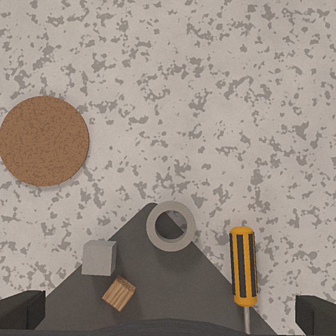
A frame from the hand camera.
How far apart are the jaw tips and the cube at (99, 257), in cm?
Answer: 19.9 cm
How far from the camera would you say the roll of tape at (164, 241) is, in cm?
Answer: 32.9 cm
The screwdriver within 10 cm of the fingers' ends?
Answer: no
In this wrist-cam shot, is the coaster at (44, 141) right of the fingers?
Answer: no
